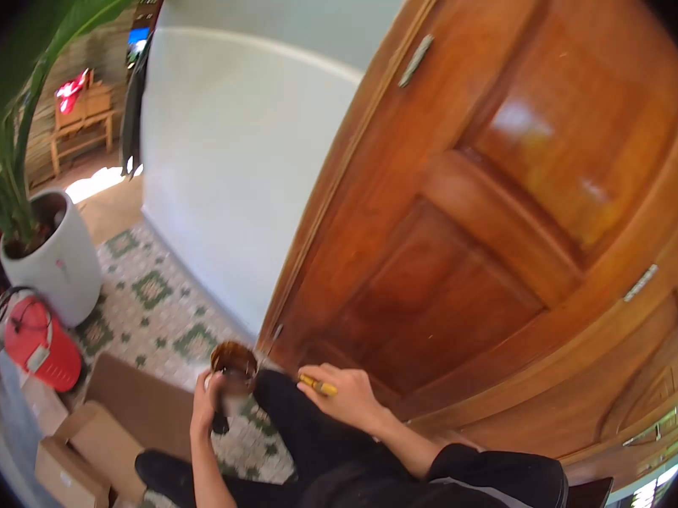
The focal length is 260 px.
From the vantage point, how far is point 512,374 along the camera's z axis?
519 mm

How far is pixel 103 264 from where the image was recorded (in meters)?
0.992

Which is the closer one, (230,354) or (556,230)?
(556,230)

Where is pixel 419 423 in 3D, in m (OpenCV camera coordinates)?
(0.297, 0.619, 0.771)

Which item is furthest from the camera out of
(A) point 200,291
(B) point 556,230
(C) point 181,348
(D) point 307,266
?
(A) point 200,291

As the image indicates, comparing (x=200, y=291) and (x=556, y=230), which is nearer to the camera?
(x=556, y=230)

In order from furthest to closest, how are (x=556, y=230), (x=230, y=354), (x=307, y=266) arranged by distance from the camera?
(x=307, y=266), (x=230, y=354), (x=556, y=230)

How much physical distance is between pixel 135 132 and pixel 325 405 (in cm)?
142.4

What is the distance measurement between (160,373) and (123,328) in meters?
0.284

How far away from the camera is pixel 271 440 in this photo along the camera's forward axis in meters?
0.830

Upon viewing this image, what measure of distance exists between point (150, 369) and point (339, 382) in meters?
0.976

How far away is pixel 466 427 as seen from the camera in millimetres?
700

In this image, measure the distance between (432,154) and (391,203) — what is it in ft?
0.411

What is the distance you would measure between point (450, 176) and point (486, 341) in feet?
1.302

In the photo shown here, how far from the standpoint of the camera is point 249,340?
111.8 centimetres

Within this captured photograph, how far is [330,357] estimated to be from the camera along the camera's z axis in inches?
34.29

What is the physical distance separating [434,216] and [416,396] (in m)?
0.608

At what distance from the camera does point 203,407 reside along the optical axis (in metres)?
0.408

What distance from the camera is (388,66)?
0.351m

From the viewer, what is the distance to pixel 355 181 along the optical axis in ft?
1.638

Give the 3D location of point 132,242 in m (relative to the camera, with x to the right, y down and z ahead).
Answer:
(-1.238, -0.077, 1.191)

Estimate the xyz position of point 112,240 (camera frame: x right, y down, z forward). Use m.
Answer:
(-1.353, -0.091, 1.108)
